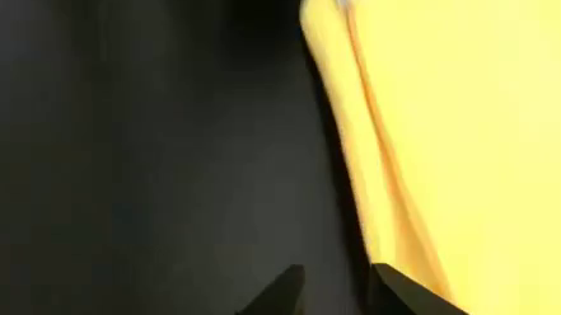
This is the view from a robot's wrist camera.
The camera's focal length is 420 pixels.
hand lateral shift for the yellow towel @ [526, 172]: 104 millimetres to the right
axial distance tip to the yellow towel: 105 millimetres
